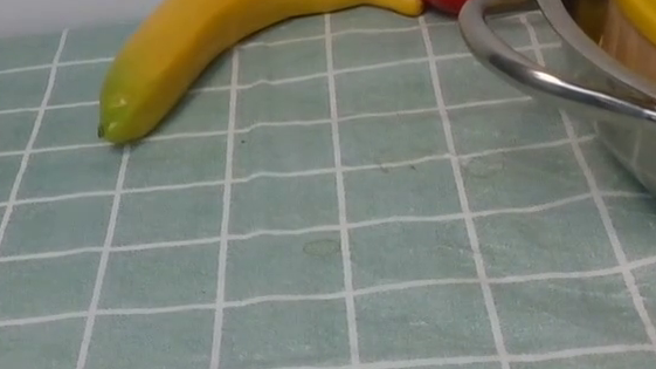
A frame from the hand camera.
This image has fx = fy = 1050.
the surface at (309, 21) to the surface at (52, 137) dist (m)	0.147
the surface at (552, 170) to the surface at (605, 0) dist (m)	0.066
the surface at (474, 192) to the surface at (108, 9) dist (m)	0.256
which nearer the surface at (108, 9) or the surface at (605, 0)	surface at (605, 0)
nearest to cam (the surface at (552, 170)|the surface at (309, 21))	surface at (552, 170)
the surface at (381, 246) depth (m)	0.391
distance from camera to the surface at (52, 137) (m)	0.475
viewer distance to the surface at (474, 192) (m)	0.413
